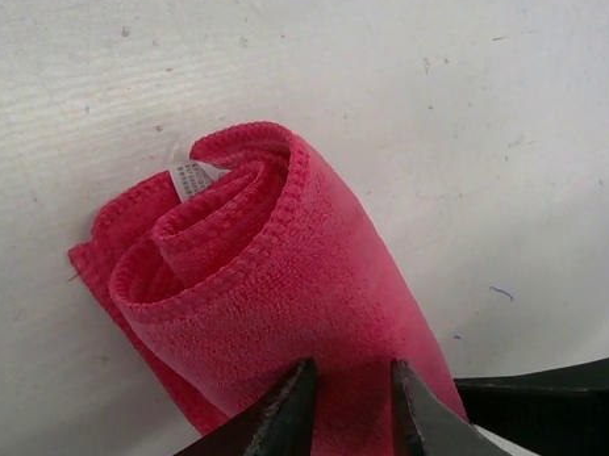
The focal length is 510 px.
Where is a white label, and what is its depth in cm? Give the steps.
Location: (194, 178)
Edge pixels: (175, 185), (212, 167)
Span in pixels = sqrt((212 - 175)^2 + (185 - 167)^2) = 41 px
Physical span ≈ 1.4 cm
Depth = focal length * physical span / span in pixels = 510 * 1.4 / 41 = 17.4 cm
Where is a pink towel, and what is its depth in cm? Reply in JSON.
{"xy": [255, 276], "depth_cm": 12.6}
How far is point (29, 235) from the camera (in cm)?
15.2
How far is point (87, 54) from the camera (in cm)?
15.8
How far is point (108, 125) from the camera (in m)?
0.163
